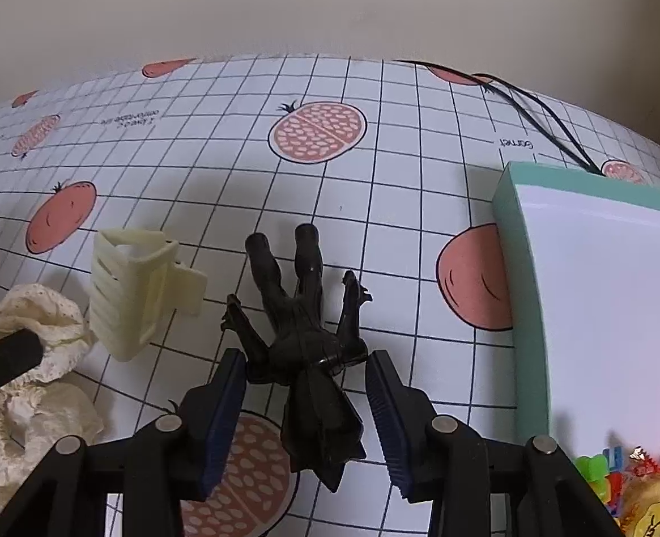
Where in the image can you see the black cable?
(540,116)

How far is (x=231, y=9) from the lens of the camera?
0.300m

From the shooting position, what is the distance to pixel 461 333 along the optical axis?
15.3 centimetres

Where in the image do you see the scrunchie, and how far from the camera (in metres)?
(24,388), 0.104 metres

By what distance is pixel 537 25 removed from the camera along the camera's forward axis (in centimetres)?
24.9

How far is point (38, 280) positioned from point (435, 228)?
250 mm

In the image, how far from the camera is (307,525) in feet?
0.372

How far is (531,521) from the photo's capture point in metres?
0.046

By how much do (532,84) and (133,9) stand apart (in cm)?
48.7

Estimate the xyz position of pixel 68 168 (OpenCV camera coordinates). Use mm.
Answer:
(-216, -85, 223)

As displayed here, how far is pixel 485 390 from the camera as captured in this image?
0.457 ft

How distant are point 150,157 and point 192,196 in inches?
2.42

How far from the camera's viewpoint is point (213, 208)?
192 mm

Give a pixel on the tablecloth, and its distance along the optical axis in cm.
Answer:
(205,139), 22.4 cm

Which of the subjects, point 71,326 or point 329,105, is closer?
point 71,326

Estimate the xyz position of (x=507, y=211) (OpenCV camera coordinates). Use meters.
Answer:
(0.093, -0.029, 0.164)

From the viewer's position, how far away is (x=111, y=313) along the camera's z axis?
120 mm

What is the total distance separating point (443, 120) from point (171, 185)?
19.3cm

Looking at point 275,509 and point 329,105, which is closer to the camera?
point 275,509

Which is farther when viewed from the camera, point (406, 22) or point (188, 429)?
point (406, 22)
